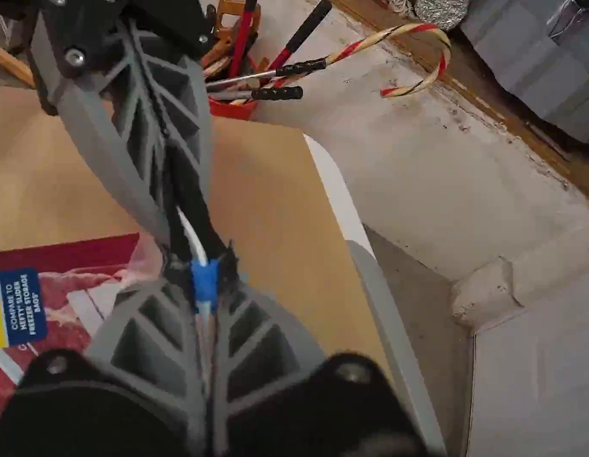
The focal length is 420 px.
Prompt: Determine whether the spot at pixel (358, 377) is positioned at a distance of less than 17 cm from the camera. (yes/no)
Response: yes

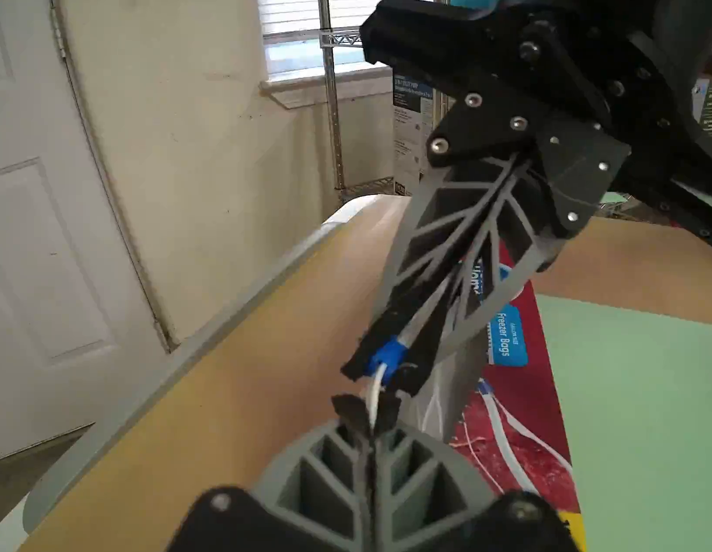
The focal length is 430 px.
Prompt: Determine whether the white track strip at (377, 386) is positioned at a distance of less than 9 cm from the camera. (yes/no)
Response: no

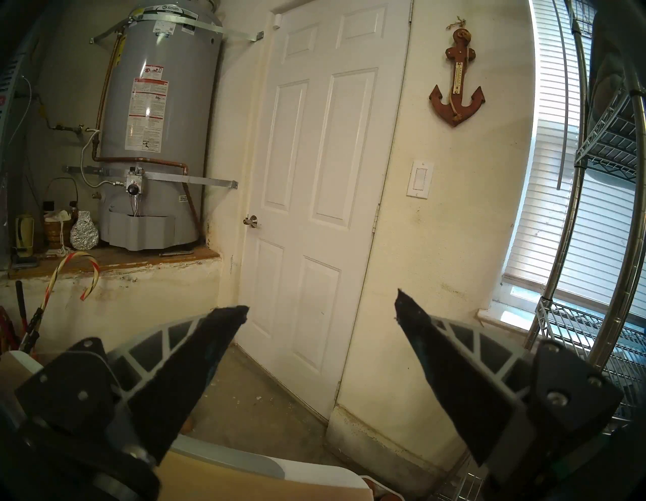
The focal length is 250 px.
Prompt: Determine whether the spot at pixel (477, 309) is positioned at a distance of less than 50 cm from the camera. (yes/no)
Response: no

